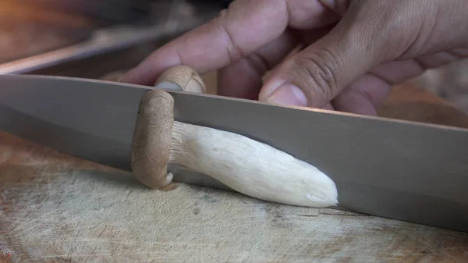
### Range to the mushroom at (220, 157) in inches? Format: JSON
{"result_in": 10.9}

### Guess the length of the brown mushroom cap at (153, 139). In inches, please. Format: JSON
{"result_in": 1.5}

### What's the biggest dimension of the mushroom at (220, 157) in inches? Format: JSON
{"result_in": 3.4}

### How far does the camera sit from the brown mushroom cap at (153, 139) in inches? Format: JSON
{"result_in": 10.5}

